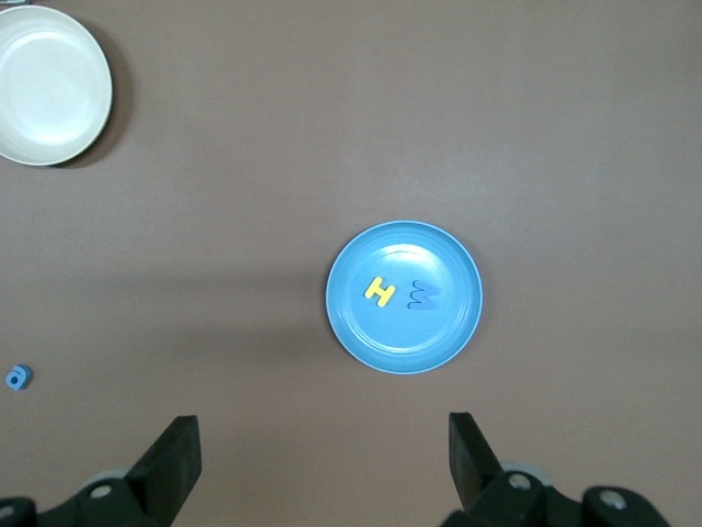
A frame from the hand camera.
Is the fingertip distance to the blue plate at (403, 286) shorter than 100 centimetres? Return a boolean. -> true
